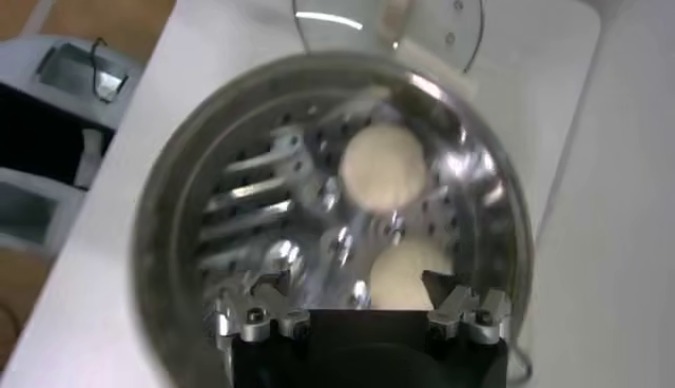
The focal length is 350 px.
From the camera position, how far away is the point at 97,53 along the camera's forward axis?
0.92 meters

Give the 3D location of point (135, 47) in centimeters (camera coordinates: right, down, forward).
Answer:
(-68.4, -49.9, 115.2)

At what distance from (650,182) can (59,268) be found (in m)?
0.82

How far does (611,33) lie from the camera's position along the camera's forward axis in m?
0.55

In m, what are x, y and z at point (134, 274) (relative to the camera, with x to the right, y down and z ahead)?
(-0.135, 0.050, 0.226)

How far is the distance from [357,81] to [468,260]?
192 mm

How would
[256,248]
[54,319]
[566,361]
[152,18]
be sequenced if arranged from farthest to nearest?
[152,18] > [566,361] > [54,319] > [256,248]

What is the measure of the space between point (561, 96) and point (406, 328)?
1.775ft

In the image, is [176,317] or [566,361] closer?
[176,317]

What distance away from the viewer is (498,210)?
29.2 cm

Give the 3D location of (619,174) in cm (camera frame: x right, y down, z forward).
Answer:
(41.8, -3.6, 52.1)

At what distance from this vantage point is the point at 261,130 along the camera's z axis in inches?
12.33

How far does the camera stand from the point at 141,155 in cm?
43.9

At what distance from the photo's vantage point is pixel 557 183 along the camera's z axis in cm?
52.6

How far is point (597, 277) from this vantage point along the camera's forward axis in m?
0.51

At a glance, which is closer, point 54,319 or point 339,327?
point 339,327

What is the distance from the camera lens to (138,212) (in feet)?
0.76

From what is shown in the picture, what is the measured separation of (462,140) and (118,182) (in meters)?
0.41

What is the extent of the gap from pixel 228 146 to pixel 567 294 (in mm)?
510

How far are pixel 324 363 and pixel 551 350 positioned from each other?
0.51 meters

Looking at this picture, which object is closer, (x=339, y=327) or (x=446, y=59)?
(x=339, y=327)

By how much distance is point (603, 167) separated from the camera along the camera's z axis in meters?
0.52

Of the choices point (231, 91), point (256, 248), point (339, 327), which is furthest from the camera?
point (256, 248)
